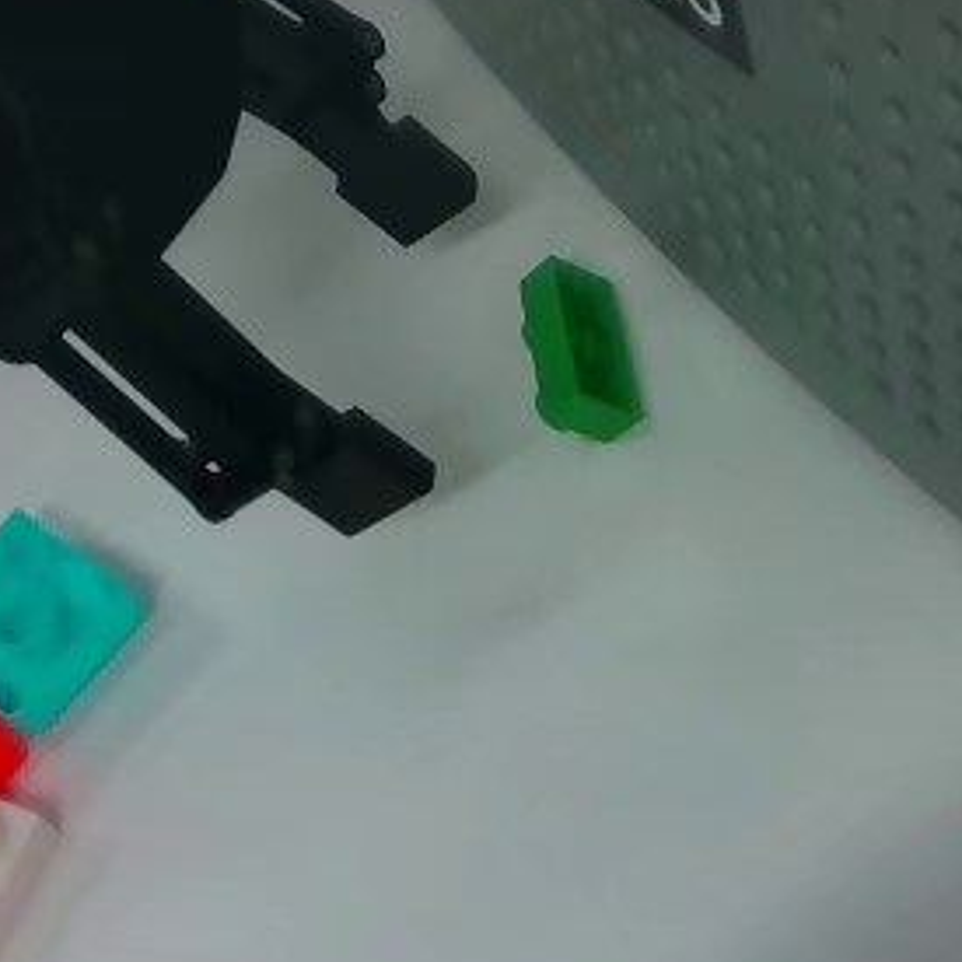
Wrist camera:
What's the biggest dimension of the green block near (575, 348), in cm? 3.4
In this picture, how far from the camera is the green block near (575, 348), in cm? 37.0
